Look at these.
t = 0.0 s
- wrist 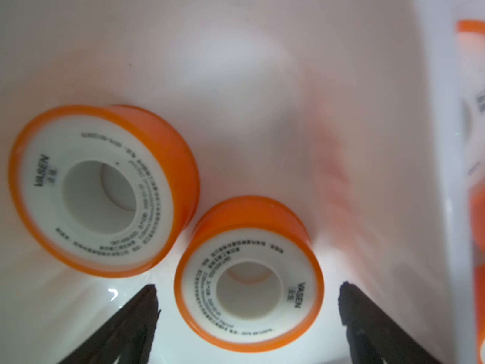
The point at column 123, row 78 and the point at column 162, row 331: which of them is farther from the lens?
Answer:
Checking the point at column 123, row 78 against the point at column 162, row 331, the farther from the camera turns out to be the point at column 162, row 331.
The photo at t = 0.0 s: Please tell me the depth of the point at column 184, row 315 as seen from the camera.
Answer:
The point at column 184, row 315 has a depth from the camera of 9.5 cm.
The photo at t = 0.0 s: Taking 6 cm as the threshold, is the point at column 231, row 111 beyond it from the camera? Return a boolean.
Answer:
True
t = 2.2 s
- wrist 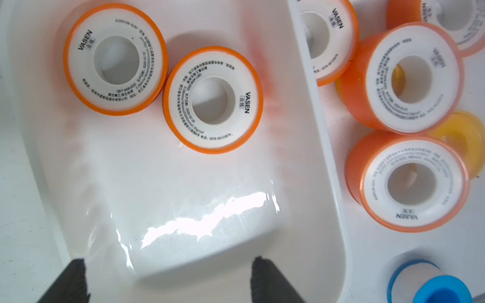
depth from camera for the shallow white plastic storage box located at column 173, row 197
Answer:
The image puts the shallow white plastic storage box located at column 173, row 197 at a depth of 21.9 cm.
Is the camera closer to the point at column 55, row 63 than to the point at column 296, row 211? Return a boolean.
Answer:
True
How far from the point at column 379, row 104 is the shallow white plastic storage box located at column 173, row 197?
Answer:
The Euclidean distance from the shallow white plastic storage box located at column 173, row 197 to the point at column 379, row 104 measures 15.9 cm.
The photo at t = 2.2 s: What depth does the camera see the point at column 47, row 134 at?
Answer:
The distance between the lens and the point at column 47, row 134 is 14.5 cm.
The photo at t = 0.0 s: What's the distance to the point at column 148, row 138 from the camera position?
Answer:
The range from the camera to the point at column 148, row 138 is 8.1 cm.
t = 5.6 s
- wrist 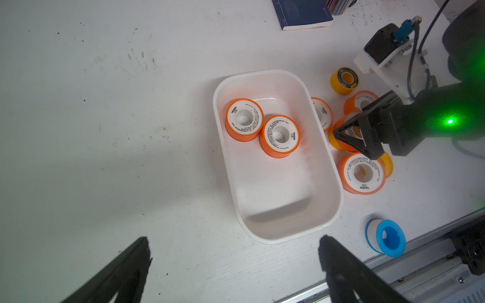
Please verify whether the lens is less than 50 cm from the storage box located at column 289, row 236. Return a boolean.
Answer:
True
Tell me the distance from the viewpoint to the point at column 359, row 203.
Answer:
The point at column 359, row 203 lies at roughly 31.7 cm from the camera.
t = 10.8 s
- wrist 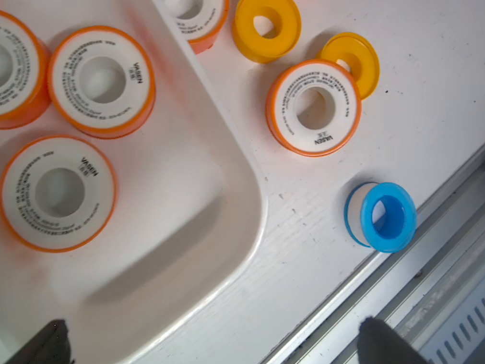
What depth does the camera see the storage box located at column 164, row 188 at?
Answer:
The camera sees the storage box located at column 164, row 188 at a depth of 24.7 cm.
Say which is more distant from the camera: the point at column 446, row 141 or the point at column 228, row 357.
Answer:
Between the point at column 446, row 141 and the point at column 228, row 357, the greater distance from the camera belongs to the point at column 446, row 141.
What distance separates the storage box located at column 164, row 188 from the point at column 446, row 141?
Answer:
The storage box located at column 164, row 188 and the point at column 446, row 141 are 27.2 cm apart.
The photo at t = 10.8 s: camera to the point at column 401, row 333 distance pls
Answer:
The scene depth at the point at column 401, row 333 is 30.3 cm.
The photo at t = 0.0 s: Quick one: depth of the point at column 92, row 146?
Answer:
The point at column 92, row 146 lies at roughly 8.1 cm from the camera.
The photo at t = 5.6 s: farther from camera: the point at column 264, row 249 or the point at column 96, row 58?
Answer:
Between the point at column 264, row 249 and the point at column 96, row 58, the one lying at greater depth is the point at column 96, row 58.
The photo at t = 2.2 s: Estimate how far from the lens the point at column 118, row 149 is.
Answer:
The distance between the lens and the point at column 118, row 149 is 20.0 cm.
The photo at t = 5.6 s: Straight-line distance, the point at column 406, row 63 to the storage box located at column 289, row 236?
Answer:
Going straight from the point at column 406, row 63 to the storage box located at column 289, row 236 covers 25.6 cm.
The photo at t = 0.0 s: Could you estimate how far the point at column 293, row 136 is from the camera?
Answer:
The point at column 293, row 136 appears at a camera distance of 9.5 cm.
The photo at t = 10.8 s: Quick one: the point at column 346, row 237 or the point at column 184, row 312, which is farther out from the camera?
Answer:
Depth comparison of the point at column 184, row 312 and the point at column 346, row 237: the farther is the point at column 346, row 237.
